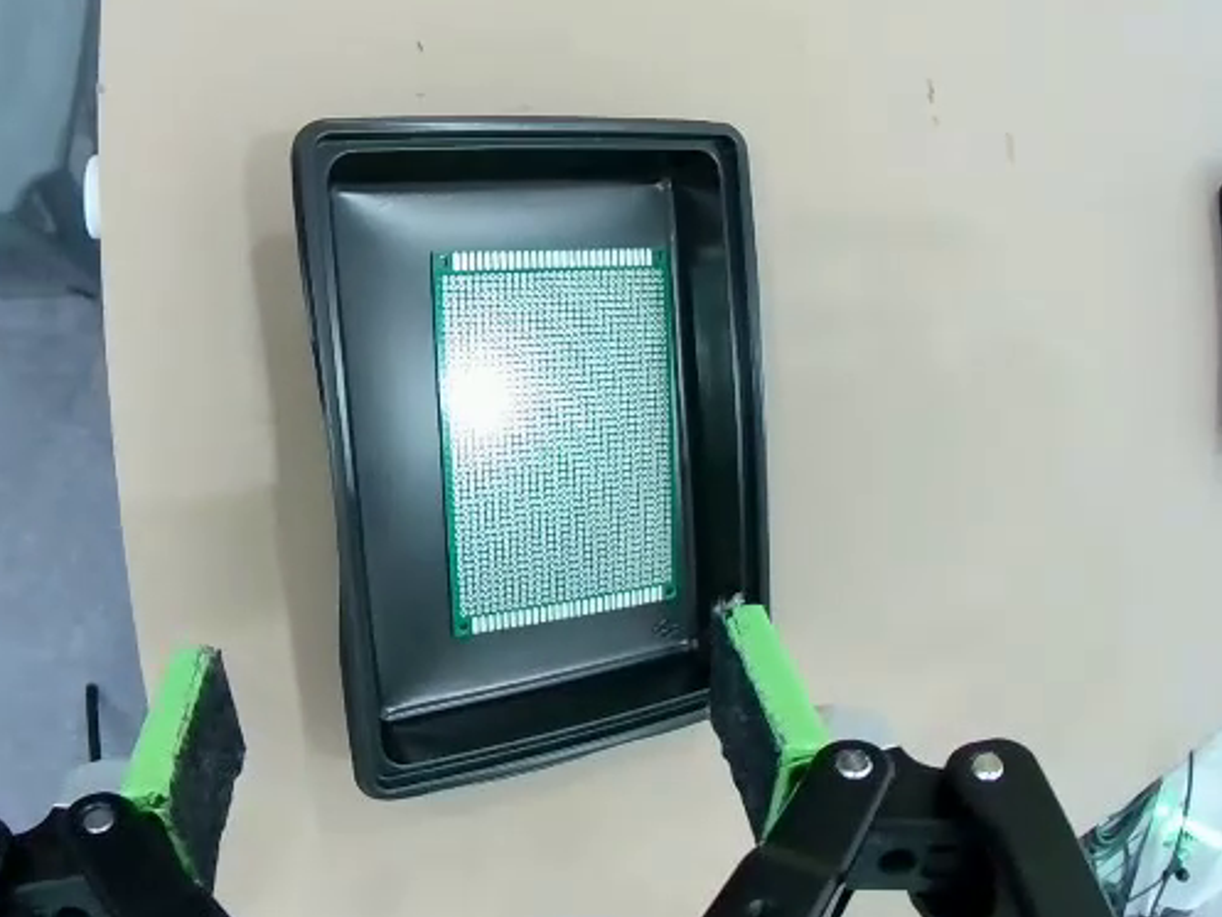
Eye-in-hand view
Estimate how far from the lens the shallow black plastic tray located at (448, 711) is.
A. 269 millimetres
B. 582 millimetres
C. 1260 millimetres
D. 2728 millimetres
A.
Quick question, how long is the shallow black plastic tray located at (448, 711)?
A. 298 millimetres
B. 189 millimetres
B.
